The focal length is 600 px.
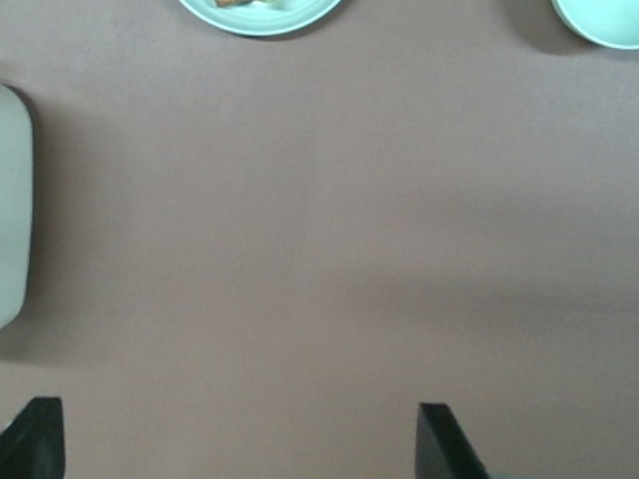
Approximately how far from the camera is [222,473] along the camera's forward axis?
2.134 ft

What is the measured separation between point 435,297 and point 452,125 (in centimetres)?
16.8

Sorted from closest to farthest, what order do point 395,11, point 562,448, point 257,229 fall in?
point 395,11 < point 257,229 < point 562,448

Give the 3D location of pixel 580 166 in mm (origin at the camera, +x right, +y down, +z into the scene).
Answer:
(244, -70, 574)

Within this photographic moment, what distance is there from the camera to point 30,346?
0.618m

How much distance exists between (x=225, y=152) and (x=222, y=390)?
248mm

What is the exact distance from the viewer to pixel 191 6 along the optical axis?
51.9cm

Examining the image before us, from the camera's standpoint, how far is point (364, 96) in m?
0.560

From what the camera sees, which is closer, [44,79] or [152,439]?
[44,79]

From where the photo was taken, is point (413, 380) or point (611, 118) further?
point (413, 380)

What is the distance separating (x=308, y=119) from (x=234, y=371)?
269 mm

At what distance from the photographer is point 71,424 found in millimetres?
639

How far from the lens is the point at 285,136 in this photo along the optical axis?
1.863 feet

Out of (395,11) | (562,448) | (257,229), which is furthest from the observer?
(562,448)

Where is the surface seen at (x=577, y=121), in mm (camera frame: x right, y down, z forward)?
(238, -110, 565)

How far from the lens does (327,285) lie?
60.2 cm

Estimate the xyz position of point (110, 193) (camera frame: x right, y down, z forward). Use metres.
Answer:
(-0.208, -0.046, 0.581)

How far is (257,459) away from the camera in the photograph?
0.646 meters

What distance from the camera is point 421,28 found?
0.546 m

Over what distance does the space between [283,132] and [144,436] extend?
357 millimetres

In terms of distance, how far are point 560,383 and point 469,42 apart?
0.350 metres

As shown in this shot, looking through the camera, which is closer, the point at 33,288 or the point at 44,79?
the point at 44,79

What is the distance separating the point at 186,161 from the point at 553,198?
13.86 inches
